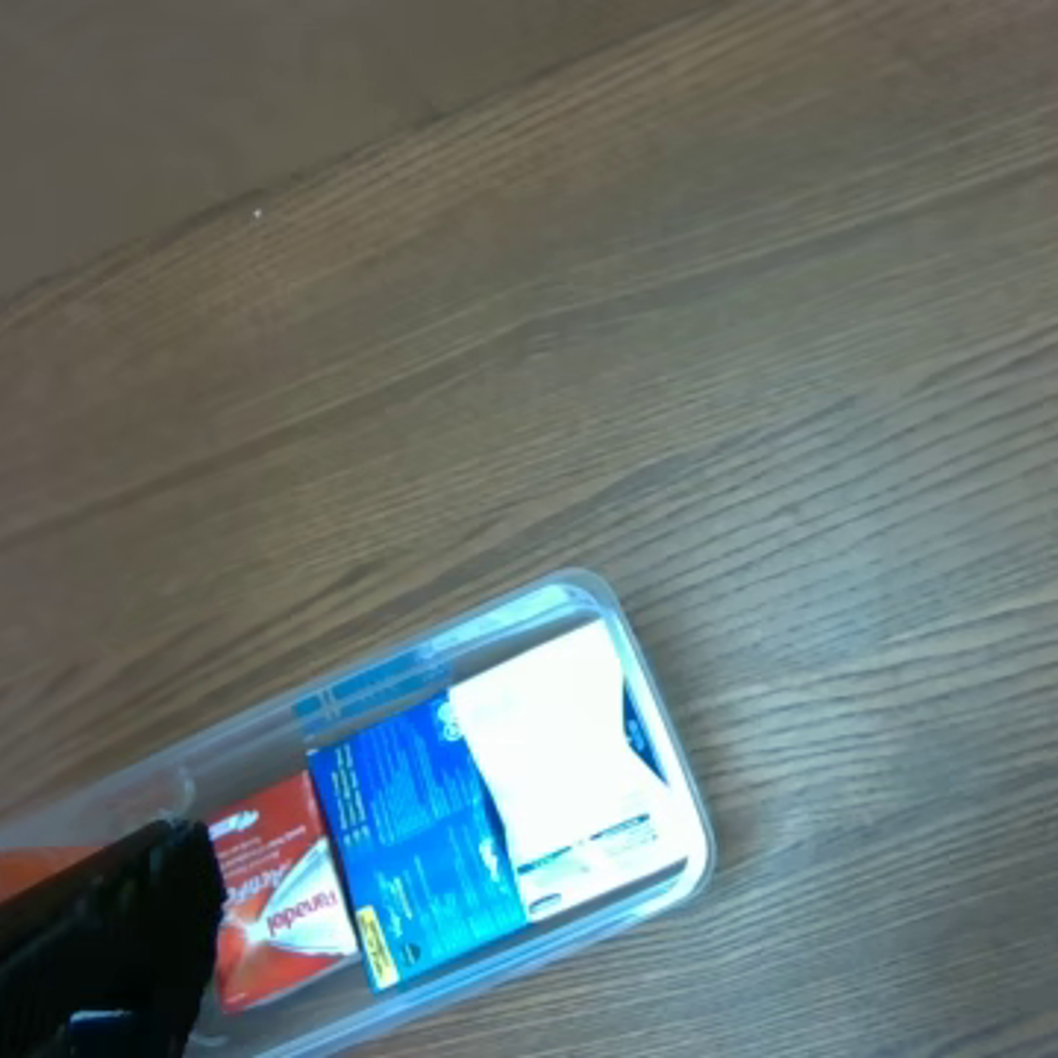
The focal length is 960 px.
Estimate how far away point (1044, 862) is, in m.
0.405
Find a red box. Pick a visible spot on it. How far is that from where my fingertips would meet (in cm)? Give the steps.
Where the fingertips would meet: at (656, 875), depth ≈ 9.5 cm
Red box: at (286, 938), depth ≈ 43.4 cm
Forward = object depth - fingertip depth = 43.4 - 9.5 = 33.9 cm
Right of the fingertips ≈ -17.0 cm
Down from the fingertips ≈ 15.5 cm
Distance = sqrt(forward^2 + right^2 + down^2) = sqrt(33.9^2 + (-17.0)^2 + 15.5^2) = 41.0 cm
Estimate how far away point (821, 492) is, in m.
0.464
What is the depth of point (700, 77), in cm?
53.5
